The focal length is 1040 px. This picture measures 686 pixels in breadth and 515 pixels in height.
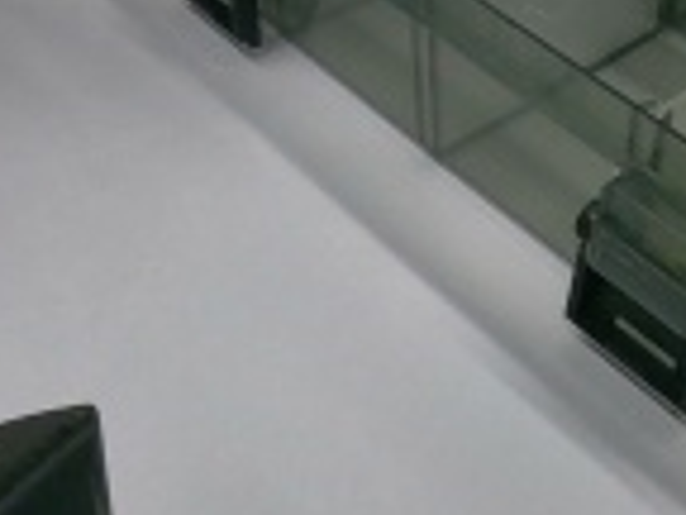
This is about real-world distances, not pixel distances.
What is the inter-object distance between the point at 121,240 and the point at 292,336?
3.8cm

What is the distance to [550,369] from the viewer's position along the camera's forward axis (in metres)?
0.162

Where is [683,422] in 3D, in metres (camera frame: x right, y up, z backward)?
(0.052, -0.025, -0.153)

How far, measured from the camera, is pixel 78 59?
8.90 inches

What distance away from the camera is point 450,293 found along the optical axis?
17.5cm

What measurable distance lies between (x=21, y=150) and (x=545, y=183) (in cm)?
10.0

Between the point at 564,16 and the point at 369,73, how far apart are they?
1.50 inches

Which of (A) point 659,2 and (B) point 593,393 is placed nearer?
(B) point 593,393

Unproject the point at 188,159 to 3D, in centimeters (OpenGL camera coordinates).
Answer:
(-2.7, 1.7, -20.3)

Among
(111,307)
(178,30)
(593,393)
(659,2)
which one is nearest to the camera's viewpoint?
(593,393)

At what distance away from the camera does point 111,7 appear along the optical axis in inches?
9.38

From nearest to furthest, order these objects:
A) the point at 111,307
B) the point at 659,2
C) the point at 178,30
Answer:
the point at 111,307
the point at 659,2
the point at 178,30

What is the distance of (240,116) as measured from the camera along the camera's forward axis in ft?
0.690

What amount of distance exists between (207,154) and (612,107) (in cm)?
8.7

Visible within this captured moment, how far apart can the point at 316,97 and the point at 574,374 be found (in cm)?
8.2

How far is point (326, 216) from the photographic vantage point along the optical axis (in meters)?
0.190

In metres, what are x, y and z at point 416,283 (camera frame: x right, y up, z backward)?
(0.013, -0.005, -0.177)

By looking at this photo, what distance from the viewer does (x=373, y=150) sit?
20.1 cm

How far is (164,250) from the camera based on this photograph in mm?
188

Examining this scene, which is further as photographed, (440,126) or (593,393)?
(440,126)

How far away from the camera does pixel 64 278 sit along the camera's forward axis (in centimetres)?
18.5

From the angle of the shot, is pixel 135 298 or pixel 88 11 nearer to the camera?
pixel 135 298

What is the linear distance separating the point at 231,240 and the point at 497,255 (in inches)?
1.83
